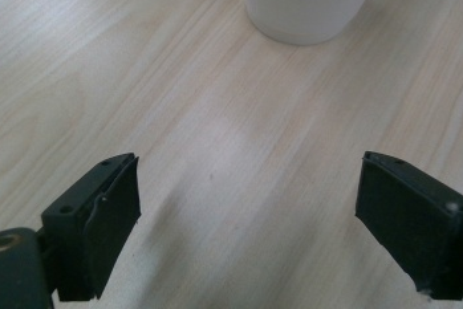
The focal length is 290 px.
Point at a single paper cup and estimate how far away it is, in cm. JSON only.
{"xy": [305, 13], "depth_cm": 13.7}
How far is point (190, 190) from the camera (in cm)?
13.0
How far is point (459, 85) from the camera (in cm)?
14.4
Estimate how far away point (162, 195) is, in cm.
13.0
